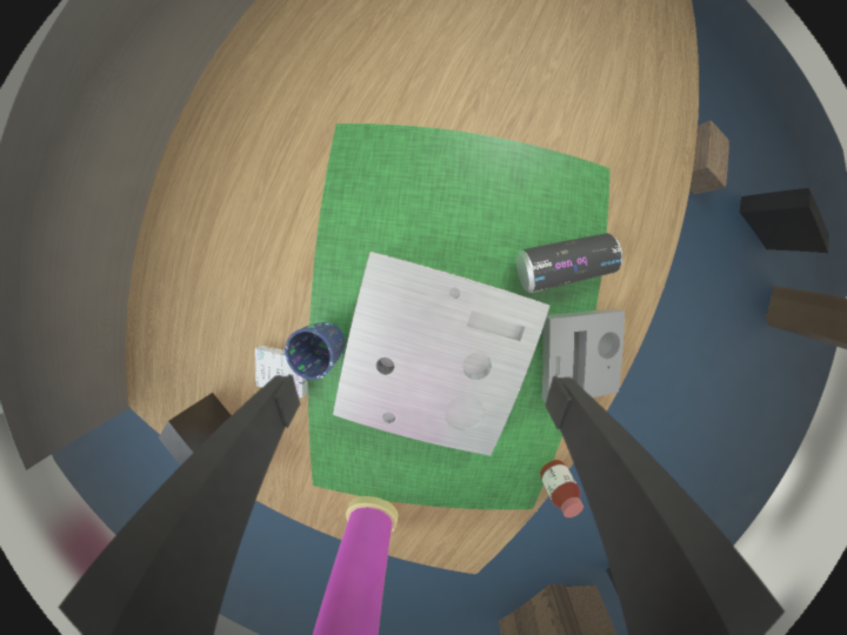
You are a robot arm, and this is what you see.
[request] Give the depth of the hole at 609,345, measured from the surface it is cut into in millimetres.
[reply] 17
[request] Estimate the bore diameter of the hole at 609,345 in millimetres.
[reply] 38
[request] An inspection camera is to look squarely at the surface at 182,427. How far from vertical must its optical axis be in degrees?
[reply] 89
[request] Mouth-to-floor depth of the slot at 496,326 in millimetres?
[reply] 13
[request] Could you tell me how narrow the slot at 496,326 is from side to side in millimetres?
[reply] 18
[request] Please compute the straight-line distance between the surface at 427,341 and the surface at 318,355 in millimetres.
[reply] 160
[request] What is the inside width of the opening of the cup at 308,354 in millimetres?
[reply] 55
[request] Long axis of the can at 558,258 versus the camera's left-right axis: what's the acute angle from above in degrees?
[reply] 14
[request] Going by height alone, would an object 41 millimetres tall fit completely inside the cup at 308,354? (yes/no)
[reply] yes
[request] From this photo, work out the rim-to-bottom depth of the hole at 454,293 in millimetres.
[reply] 8
